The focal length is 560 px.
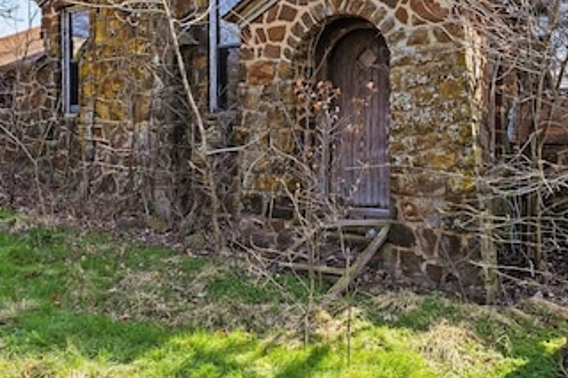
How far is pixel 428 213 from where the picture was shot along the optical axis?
5855 mm

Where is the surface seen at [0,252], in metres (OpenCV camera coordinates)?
(-3.23, 0.71, 6.49)

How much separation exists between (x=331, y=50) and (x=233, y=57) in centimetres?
212

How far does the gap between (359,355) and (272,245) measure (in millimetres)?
2866

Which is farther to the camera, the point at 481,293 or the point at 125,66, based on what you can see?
the point at 125,66

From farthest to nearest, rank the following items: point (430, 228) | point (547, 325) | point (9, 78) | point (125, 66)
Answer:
1. point (9, 78)
2. point (125, 66)
3. point (430, 228)
4. point (547, 325)

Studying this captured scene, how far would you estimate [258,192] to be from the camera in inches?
279

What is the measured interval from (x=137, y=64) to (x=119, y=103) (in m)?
0.72

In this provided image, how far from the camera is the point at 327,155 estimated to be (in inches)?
259

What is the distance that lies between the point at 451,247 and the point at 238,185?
2908mm

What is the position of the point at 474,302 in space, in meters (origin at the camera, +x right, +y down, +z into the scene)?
(1.82, 1.06, 5.45)

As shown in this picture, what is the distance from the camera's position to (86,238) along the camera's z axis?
7.33 m

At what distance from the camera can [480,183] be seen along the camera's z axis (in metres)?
5.40

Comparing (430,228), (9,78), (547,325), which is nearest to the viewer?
(547,325)

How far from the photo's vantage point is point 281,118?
22.5 feet

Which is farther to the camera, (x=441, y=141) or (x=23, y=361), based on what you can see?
(x=441, y=141)

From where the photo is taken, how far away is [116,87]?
8.97m

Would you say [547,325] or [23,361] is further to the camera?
[547,325]

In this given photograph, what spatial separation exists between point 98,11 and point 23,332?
6.37 m

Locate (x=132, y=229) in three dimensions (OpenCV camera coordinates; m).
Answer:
(-2.20, 0.57, 8.22)

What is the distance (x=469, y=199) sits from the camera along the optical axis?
5.57 m

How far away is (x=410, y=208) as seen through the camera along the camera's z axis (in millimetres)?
5980

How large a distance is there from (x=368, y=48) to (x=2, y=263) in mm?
4857
